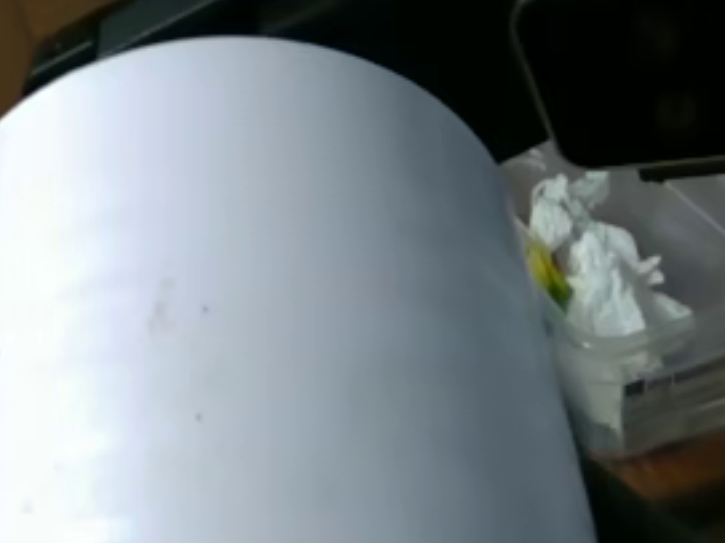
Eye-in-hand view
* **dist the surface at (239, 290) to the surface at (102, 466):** 1.9 cm.
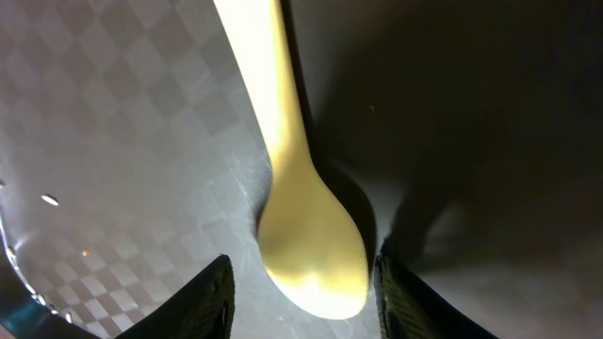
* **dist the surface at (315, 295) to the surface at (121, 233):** 8.5 cm.
